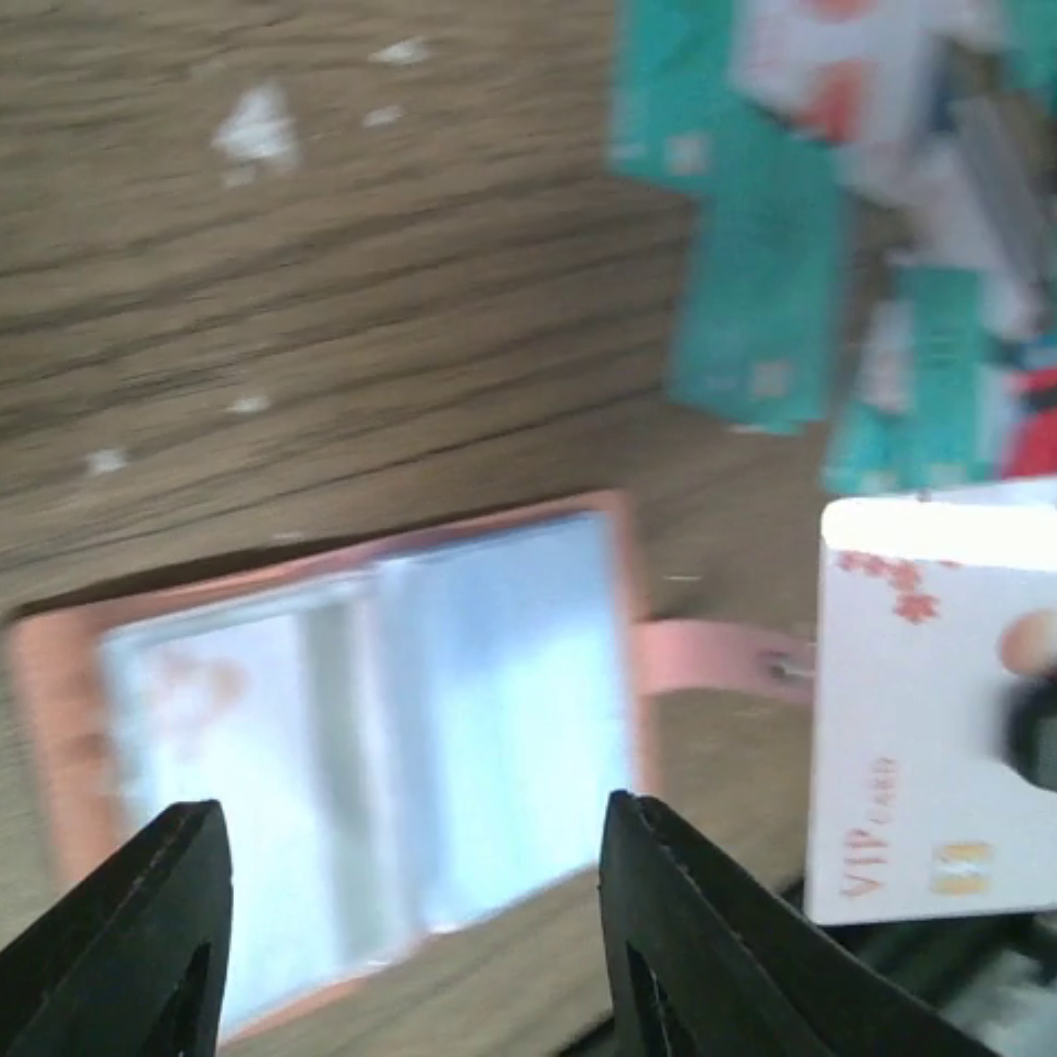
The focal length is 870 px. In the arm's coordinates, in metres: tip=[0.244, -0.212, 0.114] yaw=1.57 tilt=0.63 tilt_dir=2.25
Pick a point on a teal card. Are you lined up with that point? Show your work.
Teal card: pixel (674, 42)
Going straight down, the gripper lands at: (191, 685)
Gap right in the image ≈ 0.141 m
Gap up in the image ≈ 0.163 m
Image right, in the arm's axes = (cos(yaw), sin(yaw)) = (cos(1.57), sin(1.57)) = (0.001, 1.000)
Image up, in the arm's axes = (-sin(yaw), cos(yaw)) = (-1.000, 0.001)
Move = gap right × image right + gap up × image up = 0.141 × (0.001, 1.000) + 0.163 × (-1.000, 0.001) = (-0.163, 0.141) m
Target = tip + move = (0.244, -0.212) + (-0.163, 0.141) = (0.081, -0.071) m
Length of the move = √((-0.163)² + 0.141²) = 0.216 m
Lined up (within 0.02 m)? 0.216 ≥ 0.02, so no
